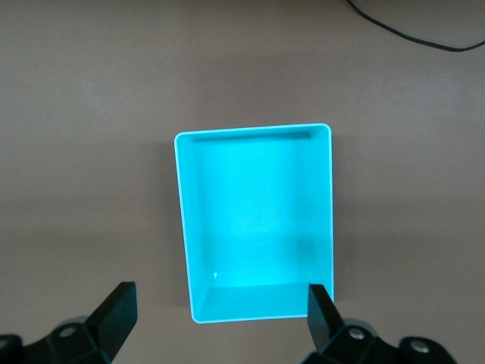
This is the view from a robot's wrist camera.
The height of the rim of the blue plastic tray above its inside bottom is 4 in.
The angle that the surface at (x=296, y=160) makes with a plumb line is 89°.
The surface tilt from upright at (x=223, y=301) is 4°.
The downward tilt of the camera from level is 82°.
